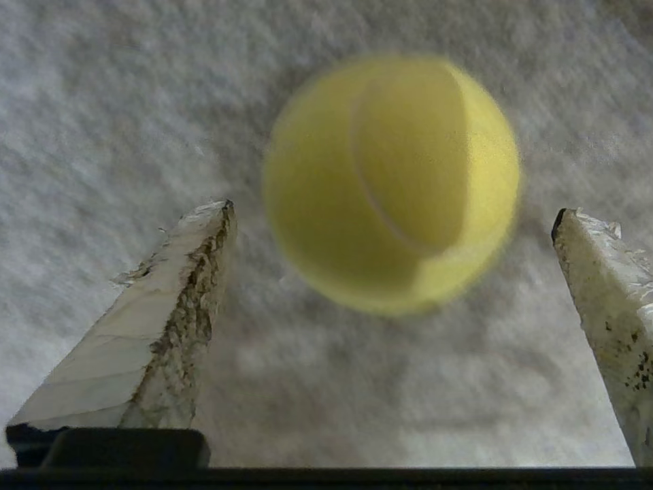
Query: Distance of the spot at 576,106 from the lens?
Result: Approximately 13.0 cm
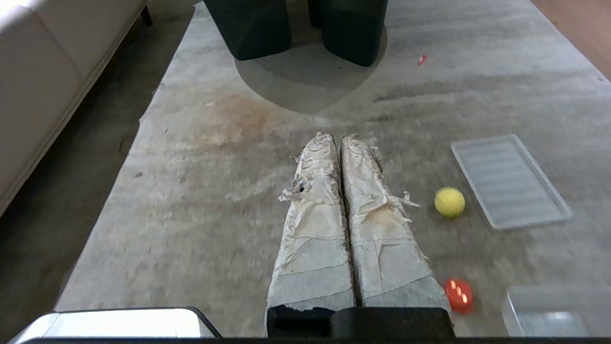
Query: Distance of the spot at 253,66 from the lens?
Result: Approximately 129.9 cm
